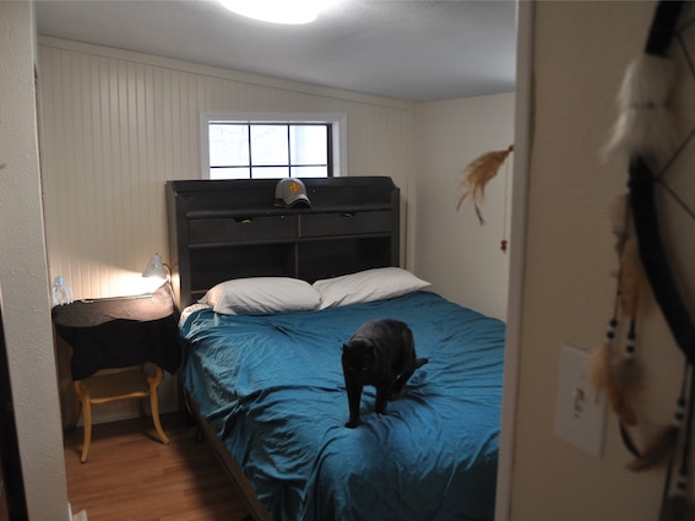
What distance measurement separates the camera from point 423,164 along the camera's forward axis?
4.75 meters

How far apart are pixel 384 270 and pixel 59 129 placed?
225cm

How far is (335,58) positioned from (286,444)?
2185 millimetres

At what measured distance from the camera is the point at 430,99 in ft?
15.0

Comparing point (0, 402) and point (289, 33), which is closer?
point (0, 402)

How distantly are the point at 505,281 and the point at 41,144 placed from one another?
2869mm

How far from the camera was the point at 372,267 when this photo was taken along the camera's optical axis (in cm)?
475

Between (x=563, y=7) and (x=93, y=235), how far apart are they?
3.61 m

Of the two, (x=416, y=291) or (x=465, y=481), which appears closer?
(x=465, y=481)

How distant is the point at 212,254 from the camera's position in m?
4.24

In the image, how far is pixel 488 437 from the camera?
2.20m

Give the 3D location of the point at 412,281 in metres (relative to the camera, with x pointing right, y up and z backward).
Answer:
(0.43, -0.14, -4.24)

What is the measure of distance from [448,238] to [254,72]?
177 cm

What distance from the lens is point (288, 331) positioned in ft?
11.3

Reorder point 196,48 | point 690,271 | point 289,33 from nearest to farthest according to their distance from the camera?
point 690,271 < point 289,33 < point 196,48

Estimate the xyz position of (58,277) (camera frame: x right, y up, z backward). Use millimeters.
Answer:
(-1742, -103, -3769)

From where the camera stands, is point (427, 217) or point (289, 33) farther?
point (427, 217)

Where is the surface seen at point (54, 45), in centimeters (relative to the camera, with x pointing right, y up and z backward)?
(-171, 126, -366)

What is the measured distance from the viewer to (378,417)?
2.32 m

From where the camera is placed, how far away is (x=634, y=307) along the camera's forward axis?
0.78 meters

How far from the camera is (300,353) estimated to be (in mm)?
3094

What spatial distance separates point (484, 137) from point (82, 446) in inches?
123

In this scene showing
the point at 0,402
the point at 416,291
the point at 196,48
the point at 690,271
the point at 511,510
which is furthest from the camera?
the point at 416,291
